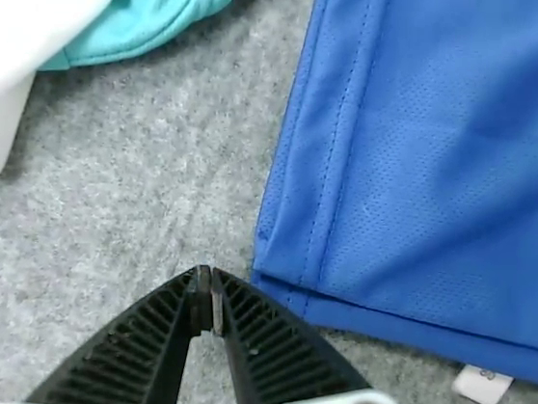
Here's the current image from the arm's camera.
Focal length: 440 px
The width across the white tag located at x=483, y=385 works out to 1.0 cm.
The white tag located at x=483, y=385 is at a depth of 13.4 cm.
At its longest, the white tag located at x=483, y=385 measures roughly 1.5 cm.
